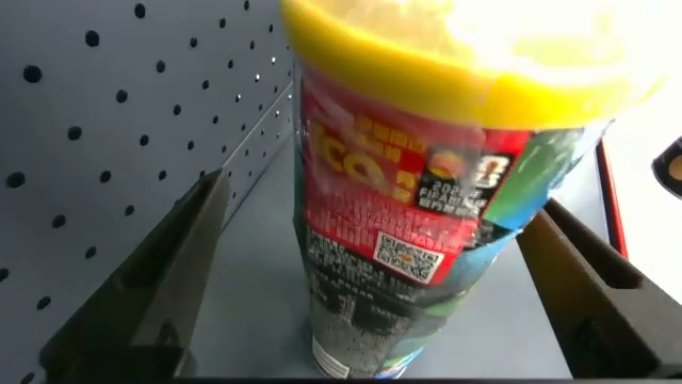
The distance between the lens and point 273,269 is 24.0cm.
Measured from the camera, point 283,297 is 22.8cm away.
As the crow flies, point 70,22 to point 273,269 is 17.0cm.
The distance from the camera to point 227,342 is 20.9cm.
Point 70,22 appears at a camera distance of 11.7cm.
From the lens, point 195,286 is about 9.5cm away.
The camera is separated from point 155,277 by 8.1cm.
